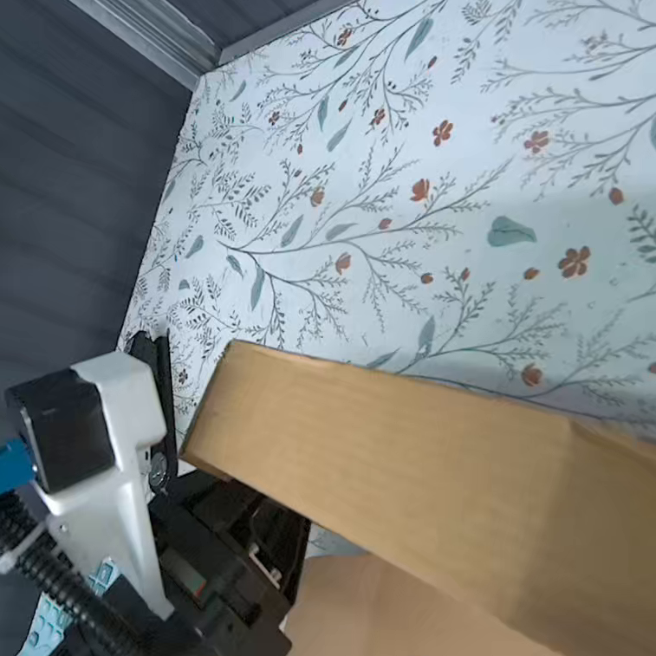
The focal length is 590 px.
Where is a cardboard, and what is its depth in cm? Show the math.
Pixel: (542, 515)
Edge pixels: (469, 603), (566, 416)
Apparent size = sqrt((566 - 469)**2 + (603 - 416)**2) = 211 px
Physical size ~ 4.8 cm
Distance from the camera = focal length * physical size / apparent size = 590 * 4.8 / 211 = 13.4 cm
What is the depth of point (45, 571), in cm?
19.8
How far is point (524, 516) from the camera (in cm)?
13.9
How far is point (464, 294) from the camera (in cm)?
35.5
